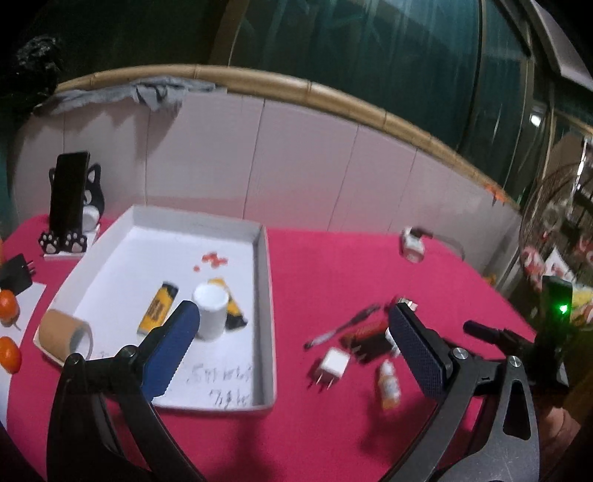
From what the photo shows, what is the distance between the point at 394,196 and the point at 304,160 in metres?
0.266

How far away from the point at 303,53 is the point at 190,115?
391 mm

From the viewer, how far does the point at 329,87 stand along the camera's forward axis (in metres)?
0.535

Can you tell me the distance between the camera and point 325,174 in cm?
44.2

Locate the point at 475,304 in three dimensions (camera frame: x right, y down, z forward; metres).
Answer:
(0.417, 0.142, 0.386)

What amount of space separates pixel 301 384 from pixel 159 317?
0.166 m

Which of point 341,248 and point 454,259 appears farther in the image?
point 454,259

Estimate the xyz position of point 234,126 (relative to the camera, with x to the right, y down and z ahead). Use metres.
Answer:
(-0.100, -0.195, 0.341)

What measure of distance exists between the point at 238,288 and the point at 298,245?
0.169 meters

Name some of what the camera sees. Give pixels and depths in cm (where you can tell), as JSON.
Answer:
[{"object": "shallow white tray", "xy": [264, 289], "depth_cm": 27.9}, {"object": "dark red-black box", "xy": [367, 333], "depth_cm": 26.0}, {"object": "cat-shaped stand", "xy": [94, 192]}, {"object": "white plug adapter", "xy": [333, 365], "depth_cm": 20.5}, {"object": "white cup", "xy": [211, 309], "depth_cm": 19.0}, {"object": "pen", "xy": [324, 338], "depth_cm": 25.6}]

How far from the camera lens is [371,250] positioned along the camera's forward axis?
1.602 ft

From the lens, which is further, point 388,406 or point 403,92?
point 403,92

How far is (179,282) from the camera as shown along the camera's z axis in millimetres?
277

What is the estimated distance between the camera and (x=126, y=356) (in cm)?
6.0

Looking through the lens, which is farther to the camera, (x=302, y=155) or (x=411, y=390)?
(x=302, y=155)

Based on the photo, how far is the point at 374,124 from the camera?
453mm

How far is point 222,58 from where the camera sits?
0.339 metres

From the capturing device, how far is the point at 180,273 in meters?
0.290
